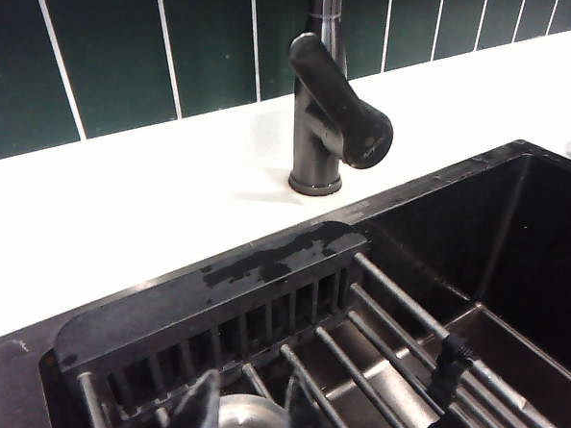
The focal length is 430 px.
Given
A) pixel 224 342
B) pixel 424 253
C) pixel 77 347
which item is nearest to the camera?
pixel 77 347

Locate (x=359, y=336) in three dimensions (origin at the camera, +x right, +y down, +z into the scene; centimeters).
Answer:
(6.1, 10.1, 36.1)

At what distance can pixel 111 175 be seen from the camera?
36.0 centimetres

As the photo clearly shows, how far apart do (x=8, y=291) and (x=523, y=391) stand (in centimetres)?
46.9

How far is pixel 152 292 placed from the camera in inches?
10.95

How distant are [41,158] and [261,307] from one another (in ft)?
0.649

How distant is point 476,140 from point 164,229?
33.9 centimetres

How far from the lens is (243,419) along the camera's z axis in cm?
27.0

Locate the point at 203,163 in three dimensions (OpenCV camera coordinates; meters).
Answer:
(-0.074, -0.045, 0.397)

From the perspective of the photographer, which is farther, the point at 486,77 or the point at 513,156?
the point at 486,77

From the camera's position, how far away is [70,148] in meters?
0.339

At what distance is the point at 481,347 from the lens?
48.7cm

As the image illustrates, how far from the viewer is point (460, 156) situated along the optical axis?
44.2cm

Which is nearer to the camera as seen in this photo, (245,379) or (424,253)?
(245,379)

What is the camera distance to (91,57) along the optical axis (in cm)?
31.9

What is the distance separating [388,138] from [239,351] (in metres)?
0.185

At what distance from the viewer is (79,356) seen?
9.51 inches

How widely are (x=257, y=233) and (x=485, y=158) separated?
0.246m

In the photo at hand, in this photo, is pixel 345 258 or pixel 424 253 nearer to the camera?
pixel 345 258

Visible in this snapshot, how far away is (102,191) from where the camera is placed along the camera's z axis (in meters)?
0.363

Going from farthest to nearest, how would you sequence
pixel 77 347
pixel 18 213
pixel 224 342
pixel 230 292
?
1. pixel 18 213
2. pixel 224 342
3. pixel 230 292
4. pixel 77 347

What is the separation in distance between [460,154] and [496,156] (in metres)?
0.033

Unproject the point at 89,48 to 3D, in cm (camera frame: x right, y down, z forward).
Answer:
(-13.9, -11.7, 31.5)
